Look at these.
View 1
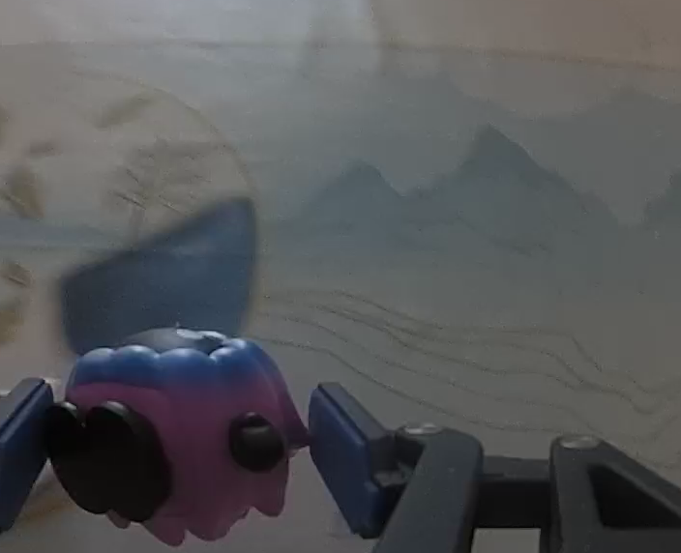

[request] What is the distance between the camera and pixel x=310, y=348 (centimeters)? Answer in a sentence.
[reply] Pixel x=310, y=348 sits about 24.3 cm away.
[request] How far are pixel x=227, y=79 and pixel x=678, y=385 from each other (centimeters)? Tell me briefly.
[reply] About 24.2 cm apart.
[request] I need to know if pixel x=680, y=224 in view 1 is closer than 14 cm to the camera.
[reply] No
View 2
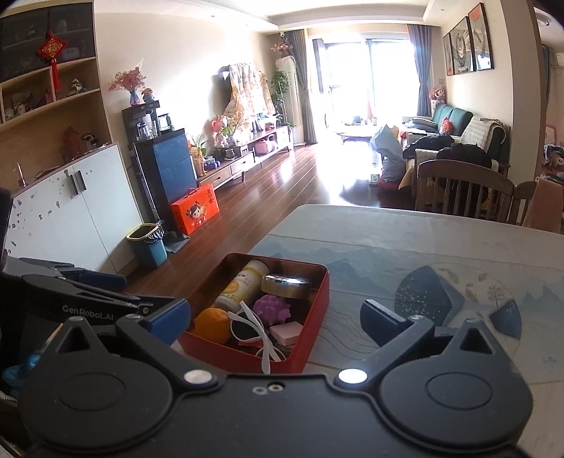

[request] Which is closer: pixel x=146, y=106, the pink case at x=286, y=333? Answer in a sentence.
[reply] The nearer one is the pink case at x=286, y=333.
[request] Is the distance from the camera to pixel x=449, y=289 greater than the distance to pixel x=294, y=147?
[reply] No
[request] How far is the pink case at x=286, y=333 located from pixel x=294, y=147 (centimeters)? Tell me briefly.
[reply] About 468.2 cm.
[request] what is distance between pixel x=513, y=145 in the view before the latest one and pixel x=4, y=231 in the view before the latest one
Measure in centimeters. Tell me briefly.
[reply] approx 22.2 cm
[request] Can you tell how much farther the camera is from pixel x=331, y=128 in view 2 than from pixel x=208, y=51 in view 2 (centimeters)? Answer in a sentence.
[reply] Pixel x=331, y=128 in view 2 is 199.6 cm farther back.
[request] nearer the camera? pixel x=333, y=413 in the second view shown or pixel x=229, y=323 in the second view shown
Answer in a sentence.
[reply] Pixel x=333, y=413 in the second view shown sits closer.
